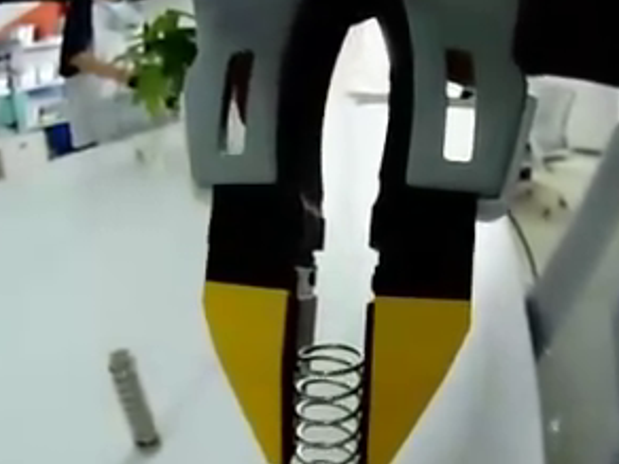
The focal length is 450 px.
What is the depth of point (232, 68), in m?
0.097
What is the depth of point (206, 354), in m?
0.285
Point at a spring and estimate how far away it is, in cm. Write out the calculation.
Pixel: (327, 433)
Edges: (295, 440), (361, 440)
Span in pixels = 361 - 295 = 66 px
Physical span: about 1.5 cm
Depth = focal length * physical span / span in pixels = 450 * 1.5 / 66 = 10.2 cm
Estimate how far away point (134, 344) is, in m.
0.294
